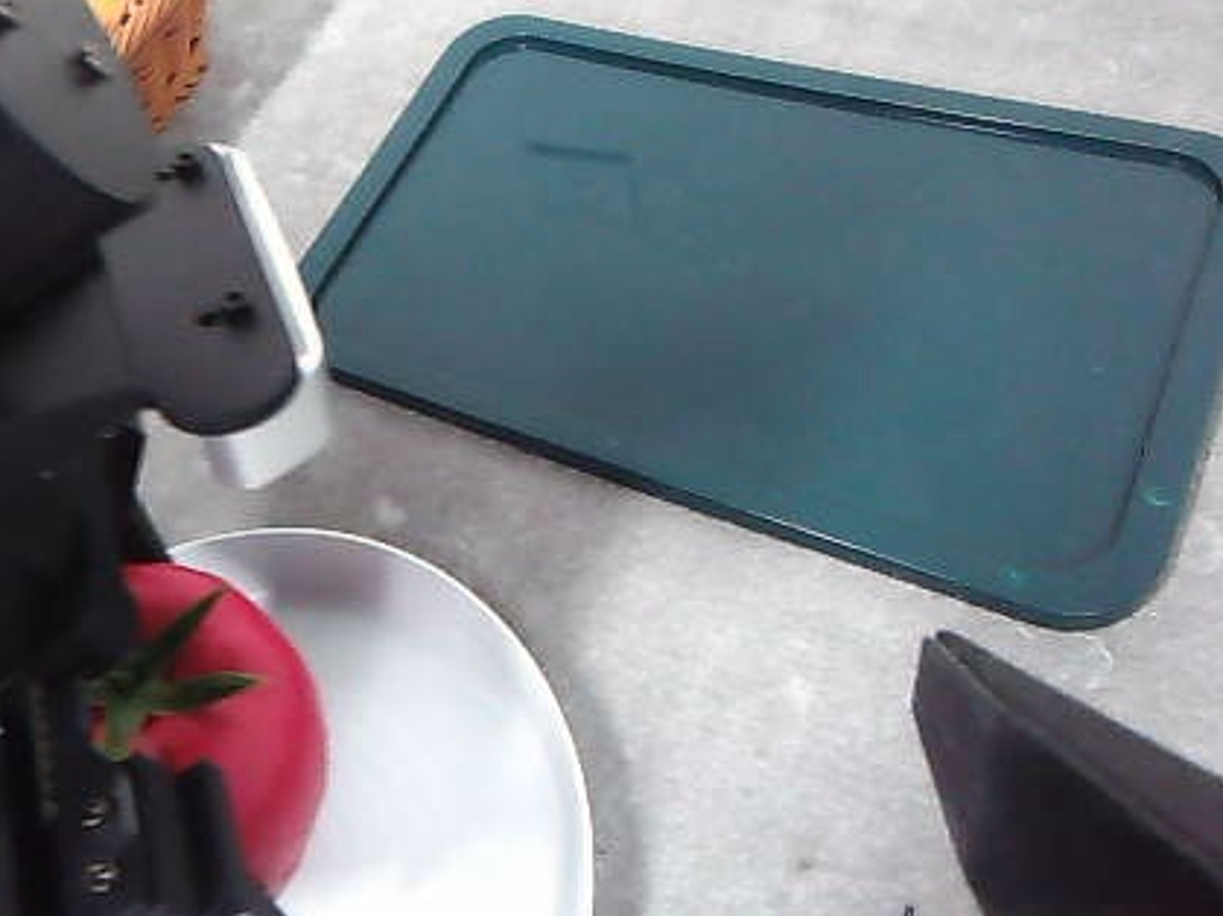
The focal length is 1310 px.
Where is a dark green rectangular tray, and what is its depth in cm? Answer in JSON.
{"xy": [804, 293], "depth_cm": 38.9}
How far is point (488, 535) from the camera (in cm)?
37.5
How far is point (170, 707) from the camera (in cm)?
26.0
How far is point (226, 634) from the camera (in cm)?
28.3
